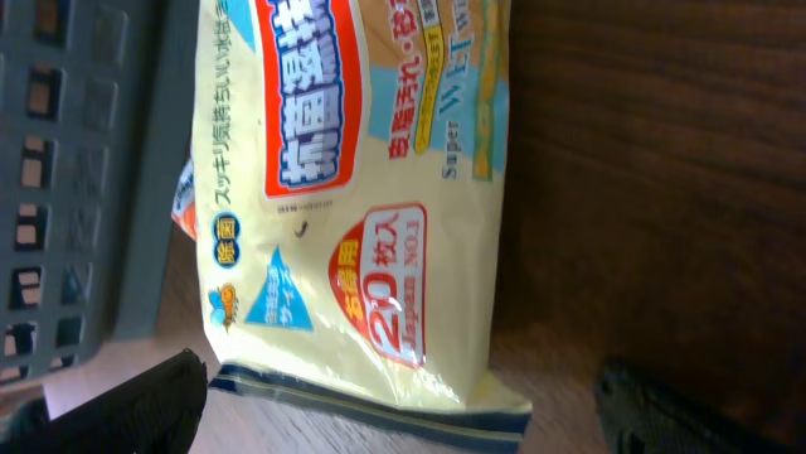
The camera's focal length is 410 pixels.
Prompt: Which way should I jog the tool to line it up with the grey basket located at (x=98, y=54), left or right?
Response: Hmm, left.

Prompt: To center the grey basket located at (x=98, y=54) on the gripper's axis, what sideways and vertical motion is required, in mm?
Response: The gripper should go 161 mm left and 65 mm up.

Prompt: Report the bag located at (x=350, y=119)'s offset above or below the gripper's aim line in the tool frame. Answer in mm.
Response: The up/down move of the end effector in its own frame that lines it up with the bag located at (x=350, y=119) is 50 mm up.

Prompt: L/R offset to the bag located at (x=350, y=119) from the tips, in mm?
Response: Roughly 14 mm left.

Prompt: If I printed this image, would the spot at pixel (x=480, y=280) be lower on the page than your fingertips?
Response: No.

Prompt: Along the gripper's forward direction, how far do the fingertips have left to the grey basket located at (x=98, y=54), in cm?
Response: Approximately 16.1 cm.

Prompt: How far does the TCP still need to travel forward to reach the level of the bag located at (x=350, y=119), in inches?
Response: The bag located at (x=350, y=119): 1.9 in.

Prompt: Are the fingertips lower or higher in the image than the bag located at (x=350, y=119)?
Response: The fingertips are lower in the image.

